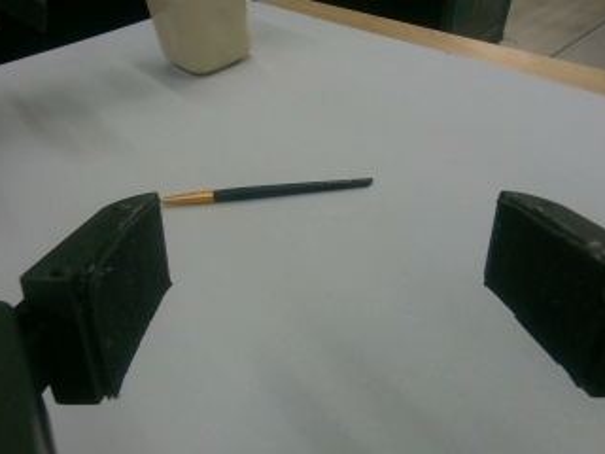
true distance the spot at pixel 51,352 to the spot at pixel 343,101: 13.5 inches.
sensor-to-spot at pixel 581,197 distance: 10.1 inches.
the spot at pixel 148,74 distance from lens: 17.7 inches.
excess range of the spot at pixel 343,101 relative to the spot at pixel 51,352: 12.0 inches.
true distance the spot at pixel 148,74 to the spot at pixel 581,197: 16.7 inches.
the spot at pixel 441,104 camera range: 14.0 inches.
